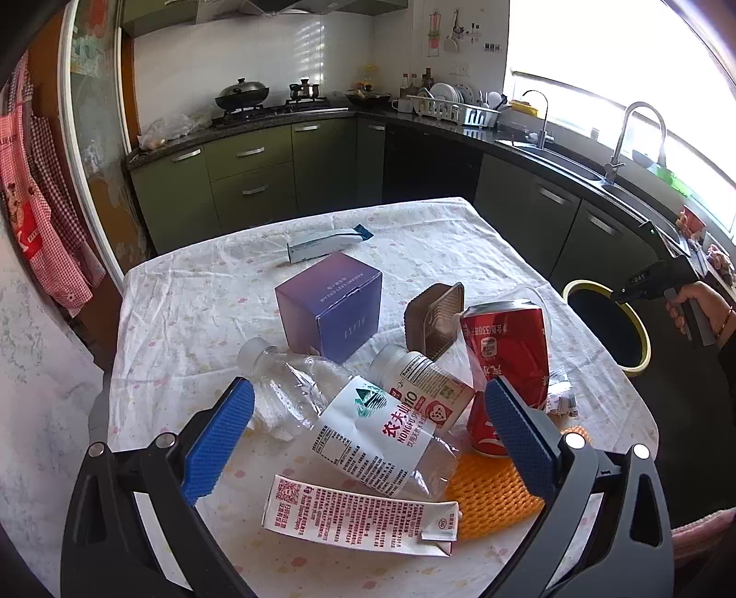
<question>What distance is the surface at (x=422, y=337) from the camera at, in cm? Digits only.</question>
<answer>23.8</answer>
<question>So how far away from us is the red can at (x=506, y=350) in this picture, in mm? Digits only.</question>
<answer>166</answer>
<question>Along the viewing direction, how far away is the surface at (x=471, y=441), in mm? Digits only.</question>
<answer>181</answer>
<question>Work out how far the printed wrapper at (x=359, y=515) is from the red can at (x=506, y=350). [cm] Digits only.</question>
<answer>13.6</answer>
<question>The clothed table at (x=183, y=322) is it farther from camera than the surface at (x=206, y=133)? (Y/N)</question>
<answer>N</answer>
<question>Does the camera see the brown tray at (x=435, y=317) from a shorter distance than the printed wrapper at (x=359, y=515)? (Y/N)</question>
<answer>N</answer>
